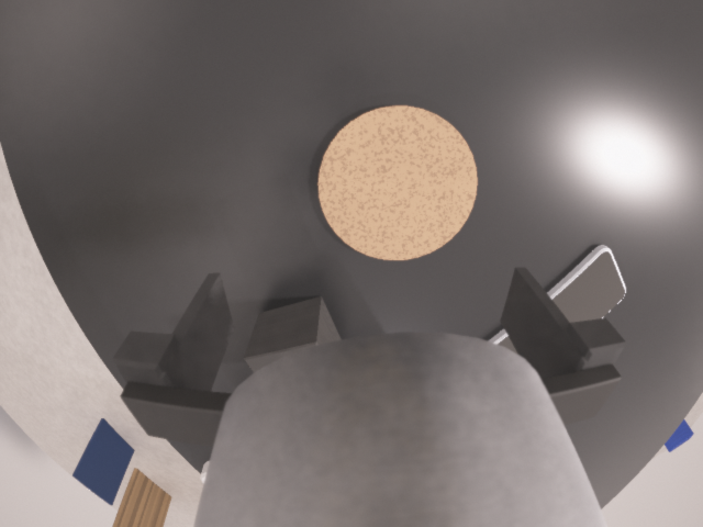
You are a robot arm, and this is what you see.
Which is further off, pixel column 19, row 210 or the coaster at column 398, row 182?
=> Pixel column 19, row 210.
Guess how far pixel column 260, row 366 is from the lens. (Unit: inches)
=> Roughly 7.2 in.
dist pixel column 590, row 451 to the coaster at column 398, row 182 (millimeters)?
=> Roughly 529 mm.
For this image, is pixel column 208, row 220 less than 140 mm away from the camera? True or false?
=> False.
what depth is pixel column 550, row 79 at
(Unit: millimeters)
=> Roughly 149 mm.
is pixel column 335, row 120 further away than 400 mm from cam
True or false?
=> False.
